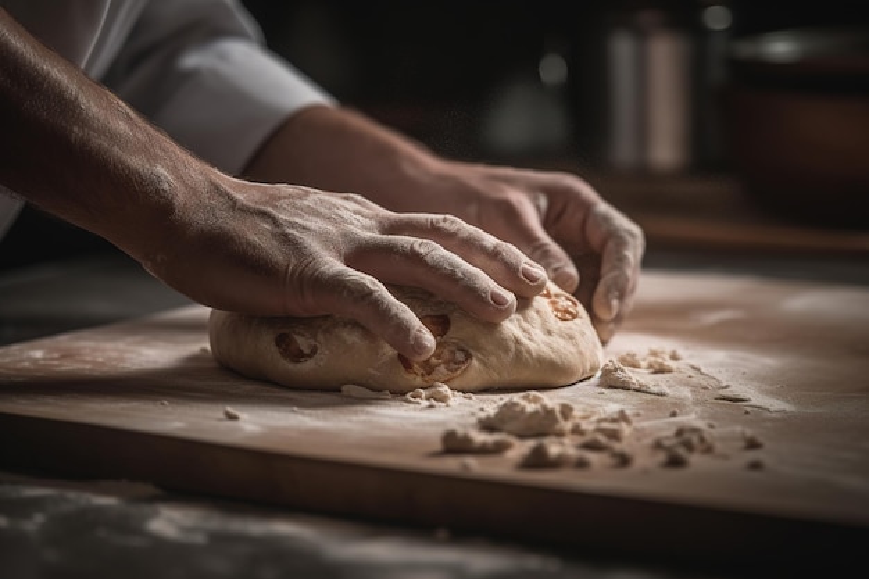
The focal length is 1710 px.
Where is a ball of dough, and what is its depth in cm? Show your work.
Position in the image: (456, 357)
Edge pixels: (211, 349), (600, 343)
Size in the image = √((600 − 211)² + (349 − 343)²) = 389 px
Physical size ≈ 19.6 cm
Depth = focal length × physical size ÷ size in the image = 1710 × 19.6 ÷ 389 = 86.2 cm
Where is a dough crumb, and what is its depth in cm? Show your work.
Position in the image: (529, 417)
Edge pixels: (479, 418), (572, 415)
Size in the image = √((572 − 479)² + (418 − 415)²) = 93 px
Physical size ≈ 4.2 cm
Depth = focal length × physical size ÷ size in the image = 1710 × 4.2 ÷ 93 = 77.2 cm
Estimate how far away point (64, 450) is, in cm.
78.4
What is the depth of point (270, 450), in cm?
73.8
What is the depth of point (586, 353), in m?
0.881
